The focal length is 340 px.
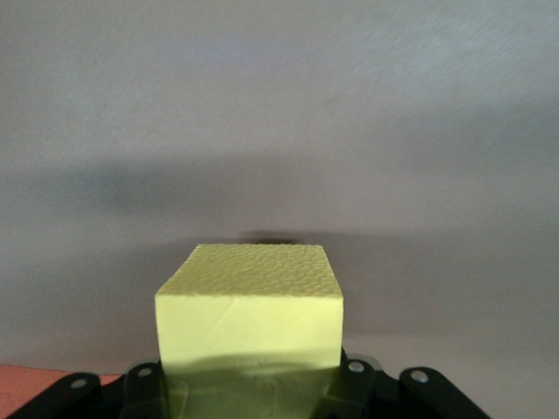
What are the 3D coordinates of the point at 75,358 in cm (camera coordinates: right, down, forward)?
(-13.5, 9.7, 22.0)

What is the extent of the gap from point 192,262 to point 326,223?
0.260 ft

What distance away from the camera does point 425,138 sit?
0.555 feet

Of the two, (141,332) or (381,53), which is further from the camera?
(141,332)

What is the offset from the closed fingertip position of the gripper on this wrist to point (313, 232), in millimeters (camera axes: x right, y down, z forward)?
(28, -48, 22)

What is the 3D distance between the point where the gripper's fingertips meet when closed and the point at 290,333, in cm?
6.4

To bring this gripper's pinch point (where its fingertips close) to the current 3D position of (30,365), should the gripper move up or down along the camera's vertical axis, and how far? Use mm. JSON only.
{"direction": "down", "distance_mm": 44}

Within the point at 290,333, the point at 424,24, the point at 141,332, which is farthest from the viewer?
the point at 141,332

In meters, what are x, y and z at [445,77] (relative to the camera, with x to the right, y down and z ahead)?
(0.079, -0.064, 0.161)

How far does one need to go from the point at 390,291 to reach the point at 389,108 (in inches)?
3.96

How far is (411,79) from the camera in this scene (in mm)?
162

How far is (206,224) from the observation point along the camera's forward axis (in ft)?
0.619

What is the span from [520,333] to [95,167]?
0.258 m

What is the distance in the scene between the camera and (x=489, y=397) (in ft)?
0.675

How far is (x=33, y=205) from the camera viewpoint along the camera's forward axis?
0.632ft

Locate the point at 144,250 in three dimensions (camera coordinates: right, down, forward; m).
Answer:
(-0.080, 0.023, 0.195)

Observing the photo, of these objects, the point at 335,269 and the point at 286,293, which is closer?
the point at 286,293

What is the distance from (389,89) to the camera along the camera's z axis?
0.164m

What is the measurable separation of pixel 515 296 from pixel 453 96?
0.117 metres

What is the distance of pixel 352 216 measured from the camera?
0.182m

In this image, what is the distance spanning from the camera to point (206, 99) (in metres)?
0.171

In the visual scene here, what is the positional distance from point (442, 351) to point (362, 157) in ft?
0.415

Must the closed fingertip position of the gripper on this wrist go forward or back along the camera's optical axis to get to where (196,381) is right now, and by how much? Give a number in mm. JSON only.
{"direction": "back", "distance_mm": 55}

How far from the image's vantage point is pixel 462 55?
158 millimetres

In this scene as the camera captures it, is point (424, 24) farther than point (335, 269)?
No

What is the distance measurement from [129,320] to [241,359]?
0.435ft

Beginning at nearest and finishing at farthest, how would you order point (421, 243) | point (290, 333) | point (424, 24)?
point (290, 333), point (424, 24), point (421, 243)
